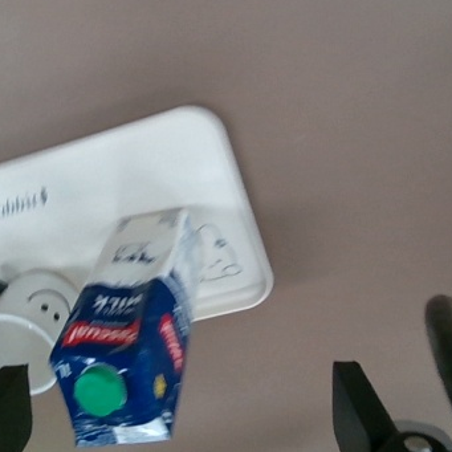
sideways offset of the milk located at <119, 355> from fingertips (cm) = left 5.1
the tray located at <147, 169> left/right of gripper = left
end effector to the tray located at <147, 169> axial (cm) = 33.6
the tray located at <147, 169> up/down offset (gripper frame) (cm) = up 3.5
the milk located at <119, 355> offset from the fingertips along pointing direction (cm) = 17.1
